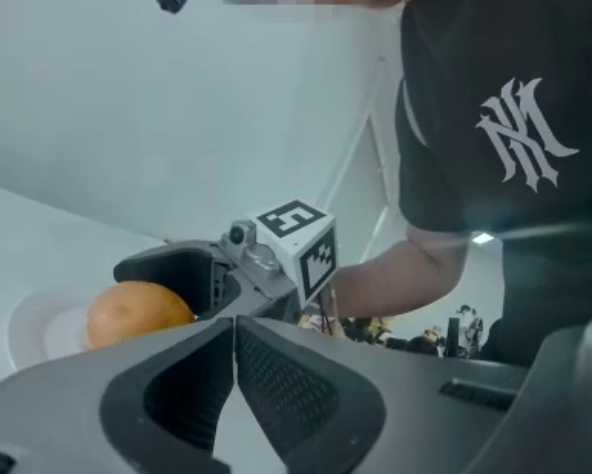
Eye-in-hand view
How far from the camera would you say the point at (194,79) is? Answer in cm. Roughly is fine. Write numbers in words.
fifty-two centimetres
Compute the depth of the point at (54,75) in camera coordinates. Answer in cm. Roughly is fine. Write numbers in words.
twenty-three centimetres
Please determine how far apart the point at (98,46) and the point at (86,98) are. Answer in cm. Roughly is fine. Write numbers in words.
thirteen centimetres
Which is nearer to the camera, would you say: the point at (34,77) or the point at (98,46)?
the point at (34,77)
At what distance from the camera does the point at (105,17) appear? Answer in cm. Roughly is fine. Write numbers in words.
twenty-six centimetres
